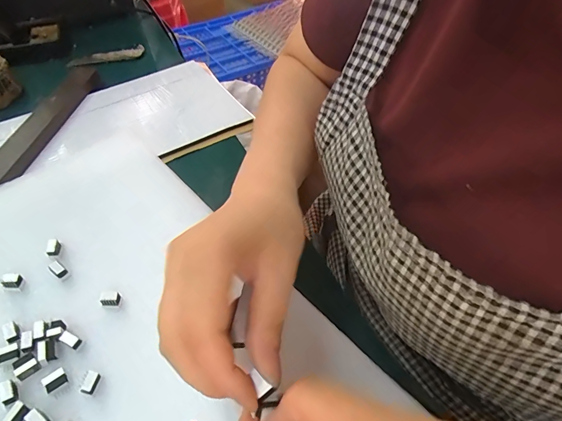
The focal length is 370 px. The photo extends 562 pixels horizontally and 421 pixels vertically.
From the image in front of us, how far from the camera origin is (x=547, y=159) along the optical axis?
151 millimetres

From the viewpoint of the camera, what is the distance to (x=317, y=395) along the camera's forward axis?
0.487ft

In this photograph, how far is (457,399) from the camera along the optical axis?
0.272 m

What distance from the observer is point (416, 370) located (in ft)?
0.944

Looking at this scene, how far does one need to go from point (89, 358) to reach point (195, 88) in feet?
1.074

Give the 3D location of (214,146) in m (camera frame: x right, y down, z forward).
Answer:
(-0.070, -0.067, 0.380)

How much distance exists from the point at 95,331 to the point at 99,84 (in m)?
0.324

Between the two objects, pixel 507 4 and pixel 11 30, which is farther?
pixel 11 30

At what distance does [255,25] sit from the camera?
1241 millimetres

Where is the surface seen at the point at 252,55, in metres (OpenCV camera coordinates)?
(-0.090, -0.475, 1.124)

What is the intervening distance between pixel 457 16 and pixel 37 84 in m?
0.470

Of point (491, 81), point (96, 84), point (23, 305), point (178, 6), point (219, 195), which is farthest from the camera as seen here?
point (178, 6)

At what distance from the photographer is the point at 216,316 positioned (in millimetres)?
161

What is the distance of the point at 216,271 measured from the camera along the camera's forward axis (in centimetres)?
16.6

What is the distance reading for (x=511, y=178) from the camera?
0.163 m

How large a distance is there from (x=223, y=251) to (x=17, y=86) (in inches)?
16.35

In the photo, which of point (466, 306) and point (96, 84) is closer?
point (466, 306)

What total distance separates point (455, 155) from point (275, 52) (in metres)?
1.091

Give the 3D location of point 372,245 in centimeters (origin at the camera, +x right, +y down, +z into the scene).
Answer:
(5.0, 2.0, 21.1)

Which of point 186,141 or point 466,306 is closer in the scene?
point 466,306

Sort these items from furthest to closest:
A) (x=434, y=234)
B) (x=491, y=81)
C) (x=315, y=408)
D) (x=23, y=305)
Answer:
(x=23, y=305) → (x=434, y=234) → (x=491, y=81) → (x=315, y=408)

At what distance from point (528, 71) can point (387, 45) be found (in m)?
0.083

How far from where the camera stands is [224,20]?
49.92 inches
